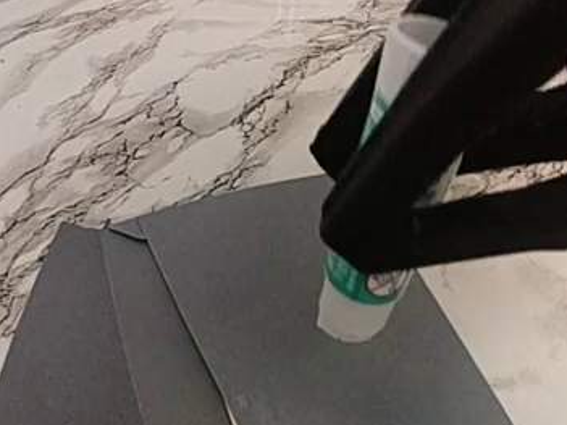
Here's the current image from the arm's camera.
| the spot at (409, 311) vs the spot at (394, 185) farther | The spot at (409, 311). |
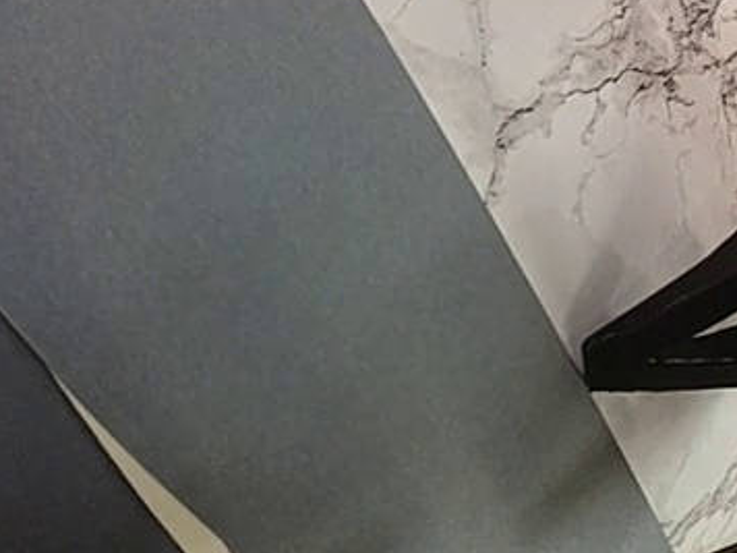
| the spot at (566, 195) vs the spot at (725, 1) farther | The spot at (725, 1). |
